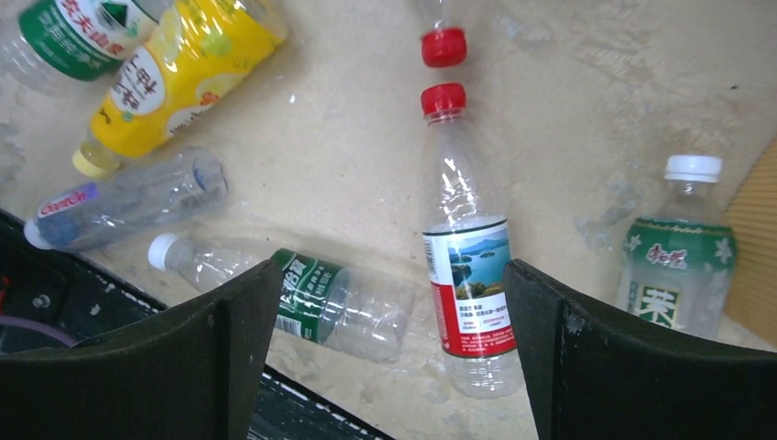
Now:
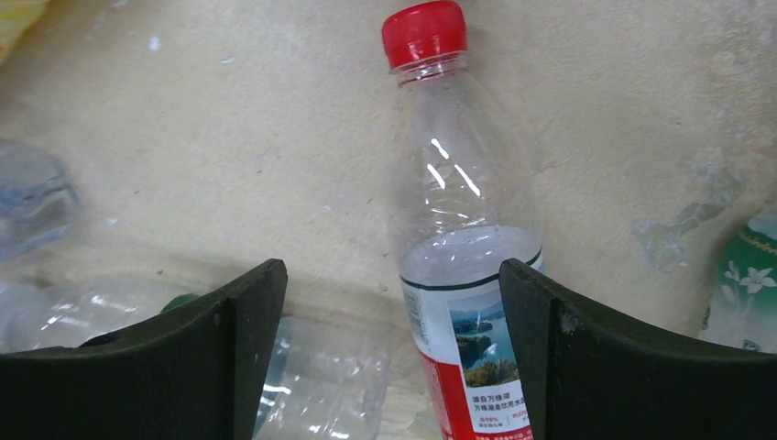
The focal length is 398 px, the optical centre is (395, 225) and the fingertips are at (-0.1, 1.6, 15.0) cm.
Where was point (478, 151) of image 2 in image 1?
[472, 166]
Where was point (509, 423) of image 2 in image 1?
[481, 326]
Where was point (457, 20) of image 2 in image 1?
[461, 93]
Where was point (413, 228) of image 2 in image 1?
[433, 214]
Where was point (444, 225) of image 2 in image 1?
[453, 214]
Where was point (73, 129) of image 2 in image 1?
[234, 145]
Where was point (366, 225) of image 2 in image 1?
[405, 213]
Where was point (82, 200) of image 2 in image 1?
[229, 188]
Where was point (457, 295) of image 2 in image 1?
[453, 238]
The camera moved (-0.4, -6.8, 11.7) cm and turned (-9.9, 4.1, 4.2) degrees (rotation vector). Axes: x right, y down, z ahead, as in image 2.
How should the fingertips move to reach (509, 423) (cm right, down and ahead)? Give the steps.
Same point in image 1: (481, 326)
Lens distortion: small
Without the rotation = (481, 326) rotated by (9.9, -4.1, -4.2) degrees = (454, 249)
Shift in y = 249 - 423 = -174 px
Pixels from centre = 249 - 225 = 24 px
Depth = (focal length × move down - pixels from centre × move ahead) / shift = (398 × (-6.8) - 24 × 11.7) / (-174) = (-2706.4 - 280.8) / (-174) = -2987.2 / (-174) = 17.2 cm
Right of the camera = (x - centre x) × depth / focal length = (509 - 395) × 17.2 / 398 = 4.9 cm
Down from the camera = (y - centre y) × depth / focal length = (423 - 225) × 17.2 / 398 = 8.6 cm
Offset = (right, down, depth) - fingertips = (4.9, 8.6, 17.2) - (-0.1, 1.6, 15.0) = (5.0, 7.0, 2.2) cm
Between the fingers? no
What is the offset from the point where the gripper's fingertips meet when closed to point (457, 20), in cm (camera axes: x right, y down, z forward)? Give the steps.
Same point in image 1: (461, 93)
Lens distortion: small
Without the rotation = (461, 93) rotated by (9.9, -4.1, -4.2) degrees = (423, 9)
Shift in x = 423 - 457 = -34 px
Pixels from centre = 423 - 395 = 28 px
Depth = (focal length × move right - pixels from centre × move ahead) / shift = (398 × (-0.4) - 28 × 11.7) / (-34) = (-159.2 - 327.6) / (-34) = -486.8 / (-34) = 14.3 cm
Right of the camera = (x - centre x) × depth / focal length = (457 - 395) × 14.3 / 398 = 2.2 cm
Down from the camera = (y - centre y) × depth / focal length = (20 - 225) × 14.3 / 398 = -7.4 cm
Offset = (right, down, depth) - fingertips = (2.2, -7.4, 14.3) - (-0.1, 1.6, 15.0) = (2.3, -9.0, -0.7) cm
Between the fingers? no
